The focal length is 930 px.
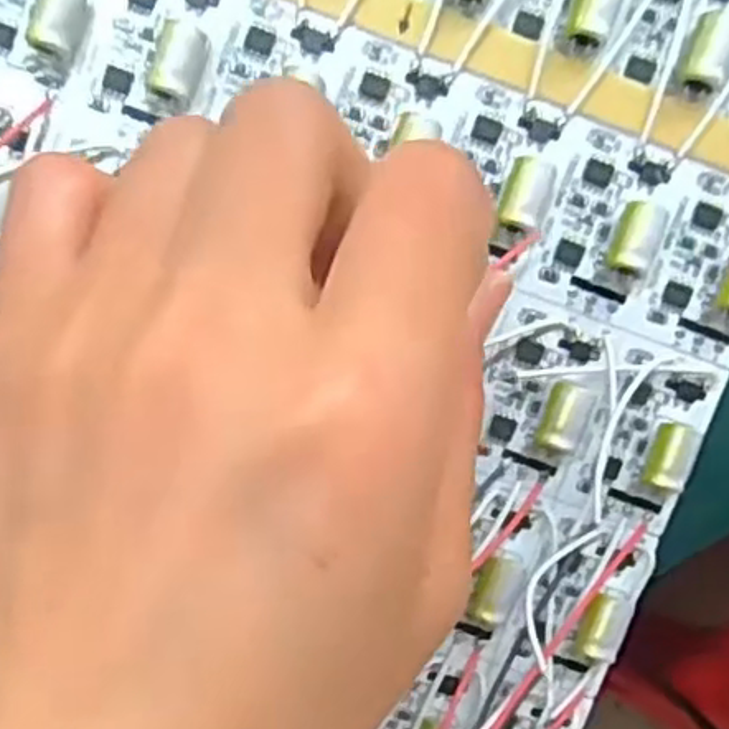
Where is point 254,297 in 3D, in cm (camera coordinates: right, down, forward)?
(-1.4, -0.8, 11.8)

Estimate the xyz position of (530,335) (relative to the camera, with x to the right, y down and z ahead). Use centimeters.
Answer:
(3.1, -0.4, 18.6)

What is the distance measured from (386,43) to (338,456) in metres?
0.103

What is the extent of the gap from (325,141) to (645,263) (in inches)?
2.92

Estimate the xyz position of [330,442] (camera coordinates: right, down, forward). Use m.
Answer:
(-0.004, 0.009, 0.106)

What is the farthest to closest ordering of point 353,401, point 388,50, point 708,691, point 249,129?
point 708,691, point 388,50, point 249,129, point 353,401

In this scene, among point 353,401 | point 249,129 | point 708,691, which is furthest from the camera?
point 708,691

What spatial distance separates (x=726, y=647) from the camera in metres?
0.688

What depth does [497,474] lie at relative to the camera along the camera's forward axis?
0.604 feet

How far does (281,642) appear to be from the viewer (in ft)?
0.360

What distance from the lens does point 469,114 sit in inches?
7.30

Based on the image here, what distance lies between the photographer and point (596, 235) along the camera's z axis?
188mm

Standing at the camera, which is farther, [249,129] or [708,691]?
[708,691]

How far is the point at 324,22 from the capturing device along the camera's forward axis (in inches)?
7.16

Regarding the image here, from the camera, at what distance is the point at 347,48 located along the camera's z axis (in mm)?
182

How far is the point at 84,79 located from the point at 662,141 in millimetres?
109

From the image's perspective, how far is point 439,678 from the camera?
0.181 metres

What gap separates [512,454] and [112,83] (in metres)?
0.103

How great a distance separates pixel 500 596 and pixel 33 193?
110mm

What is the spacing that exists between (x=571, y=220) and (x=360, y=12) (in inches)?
2.16

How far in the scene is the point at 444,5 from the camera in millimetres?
183

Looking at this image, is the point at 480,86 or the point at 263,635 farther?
the point at 480,86
